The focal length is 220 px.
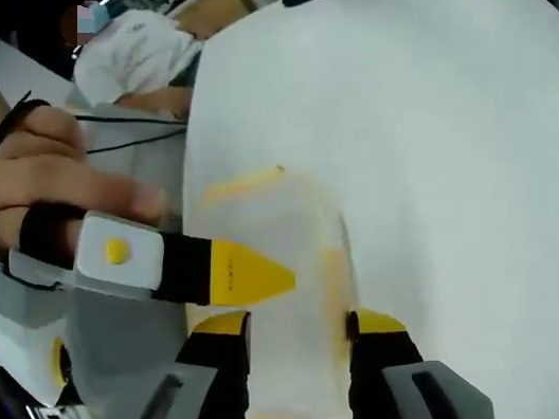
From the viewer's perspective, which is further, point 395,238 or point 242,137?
point 242,137

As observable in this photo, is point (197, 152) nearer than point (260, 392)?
No

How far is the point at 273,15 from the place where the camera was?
0.34 metres

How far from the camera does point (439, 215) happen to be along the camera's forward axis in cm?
14.9

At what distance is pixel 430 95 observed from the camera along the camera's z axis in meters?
0.17

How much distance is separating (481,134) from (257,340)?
0.985ft

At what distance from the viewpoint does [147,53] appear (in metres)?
0.58

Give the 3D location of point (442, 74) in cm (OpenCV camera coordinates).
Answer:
(17.8, -15.3, 16.6)

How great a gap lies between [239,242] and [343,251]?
0.350ft

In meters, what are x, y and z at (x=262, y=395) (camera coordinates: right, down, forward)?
(-0.023, 0.199, 0.178)

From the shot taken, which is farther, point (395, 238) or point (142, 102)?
point (142, 102)

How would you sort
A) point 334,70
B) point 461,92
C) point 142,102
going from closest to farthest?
1. point 461,92
2. point 334,70
3. point 142,102

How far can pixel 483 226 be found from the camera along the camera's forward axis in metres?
0.13

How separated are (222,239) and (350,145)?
166 millimetres

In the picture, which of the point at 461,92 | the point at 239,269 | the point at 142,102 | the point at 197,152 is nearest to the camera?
the point at 239,269

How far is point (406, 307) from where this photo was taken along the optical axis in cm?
14.6

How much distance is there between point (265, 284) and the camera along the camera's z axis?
90mm

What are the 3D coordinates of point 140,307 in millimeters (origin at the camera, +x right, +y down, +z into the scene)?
(-176, 121, 220)

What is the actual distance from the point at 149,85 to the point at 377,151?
791mm

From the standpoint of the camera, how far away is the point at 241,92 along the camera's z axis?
29.0 cm

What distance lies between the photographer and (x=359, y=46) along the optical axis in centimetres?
22.3

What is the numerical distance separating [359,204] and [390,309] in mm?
93

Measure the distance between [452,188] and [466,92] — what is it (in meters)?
0.12
